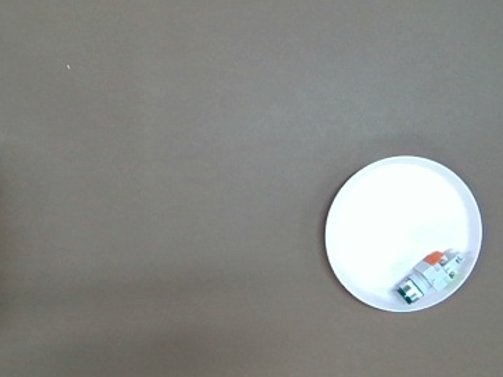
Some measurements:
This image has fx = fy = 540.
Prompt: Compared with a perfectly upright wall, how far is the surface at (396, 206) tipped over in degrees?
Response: 89°

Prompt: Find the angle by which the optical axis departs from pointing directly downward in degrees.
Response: 1°

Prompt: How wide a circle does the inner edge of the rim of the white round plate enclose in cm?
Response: 16.7 centimeters

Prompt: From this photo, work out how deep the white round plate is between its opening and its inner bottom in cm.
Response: 1.1 centimeters

